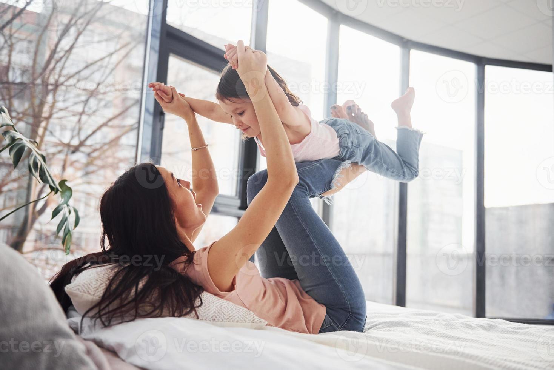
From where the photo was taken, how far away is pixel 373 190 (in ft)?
12.2

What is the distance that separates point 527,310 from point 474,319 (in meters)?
3.18

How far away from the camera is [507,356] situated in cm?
79

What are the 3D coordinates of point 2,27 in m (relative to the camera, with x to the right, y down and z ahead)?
(-1.26, -0.72, 1.88)

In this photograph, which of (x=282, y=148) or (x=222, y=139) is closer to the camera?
(x=282, y=148)

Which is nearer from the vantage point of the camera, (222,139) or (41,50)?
(41,50)

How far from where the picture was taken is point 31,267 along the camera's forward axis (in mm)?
582

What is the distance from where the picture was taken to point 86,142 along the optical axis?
2.19m

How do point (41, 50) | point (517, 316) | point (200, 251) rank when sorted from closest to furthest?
point (200, 251), point (41, 50), point (517, 316)

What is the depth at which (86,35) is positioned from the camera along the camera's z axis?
2205 millimetres

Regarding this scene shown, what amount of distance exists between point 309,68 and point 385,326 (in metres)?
2.58

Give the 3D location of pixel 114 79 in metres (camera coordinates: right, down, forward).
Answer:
(-0.92, -0.60, 2.32)

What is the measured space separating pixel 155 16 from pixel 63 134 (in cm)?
91

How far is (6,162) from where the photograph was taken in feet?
6.09

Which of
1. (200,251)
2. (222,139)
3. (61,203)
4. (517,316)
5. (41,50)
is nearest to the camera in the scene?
(200,251)

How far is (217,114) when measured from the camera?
1.62 meters

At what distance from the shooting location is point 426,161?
3992mm

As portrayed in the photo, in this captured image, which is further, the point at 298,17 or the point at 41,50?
the point at 298,17

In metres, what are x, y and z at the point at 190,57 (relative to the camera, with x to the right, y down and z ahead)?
(-0.55, -0.81, 2.61)

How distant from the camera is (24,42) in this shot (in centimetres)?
195

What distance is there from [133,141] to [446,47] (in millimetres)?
3274

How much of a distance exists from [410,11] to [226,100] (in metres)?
2.69

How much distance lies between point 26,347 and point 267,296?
26.4 inches
